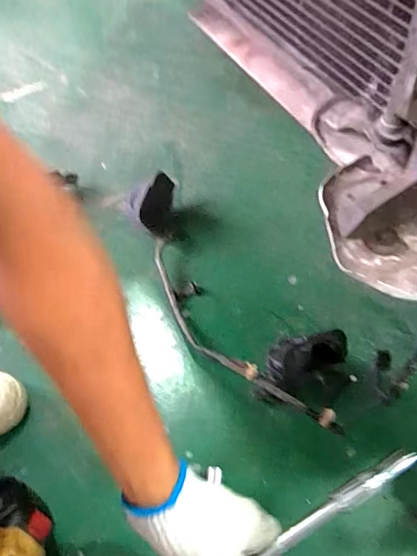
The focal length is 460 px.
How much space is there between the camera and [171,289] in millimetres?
740

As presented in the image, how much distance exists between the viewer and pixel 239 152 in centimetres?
101.7

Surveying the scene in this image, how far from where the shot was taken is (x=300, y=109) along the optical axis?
2.620 feet

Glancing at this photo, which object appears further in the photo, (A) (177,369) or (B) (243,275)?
(B) (243,275)

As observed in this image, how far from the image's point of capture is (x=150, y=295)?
0.754 m

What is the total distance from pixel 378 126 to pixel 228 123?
1.962 feet

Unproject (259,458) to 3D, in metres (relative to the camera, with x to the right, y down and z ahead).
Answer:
(0.065, 0.239, 0.552)

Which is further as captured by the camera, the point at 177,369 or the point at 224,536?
the point at 177,369

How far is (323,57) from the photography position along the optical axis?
57.9 cm

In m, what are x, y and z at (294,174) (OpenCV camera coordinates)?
(0.161, -0.172, 0.959)

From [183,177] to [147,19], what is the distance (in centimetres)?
60.0

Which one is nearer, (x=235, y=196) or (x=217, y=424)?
(x=217, y=424)

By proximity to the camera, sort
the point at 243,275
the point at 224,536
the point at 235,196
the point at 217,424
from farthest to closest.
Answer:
the point at 235,196
the point at 243,275
the point at 217,424
the point at 224,536

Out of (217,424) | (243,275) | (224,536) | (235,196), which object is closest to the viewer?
(224,536)

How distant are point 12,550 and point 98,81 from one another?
1.035m

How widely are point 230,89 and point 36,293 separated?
0.972 m

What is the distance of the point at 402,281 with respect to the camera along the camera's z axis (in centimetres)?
41.5

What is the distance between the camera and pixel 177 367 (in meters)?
0.649

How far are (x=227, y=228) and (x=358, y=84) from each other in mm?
347

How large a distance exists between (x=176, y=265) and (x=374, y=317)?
1.059ft

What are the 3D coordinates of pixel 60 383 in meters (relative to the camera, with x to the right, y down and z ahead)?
(-0.100, 0.074, 0.294)

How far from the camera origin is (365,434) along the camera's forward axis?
577 millimetres

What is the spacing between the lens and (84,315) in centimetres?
29.1
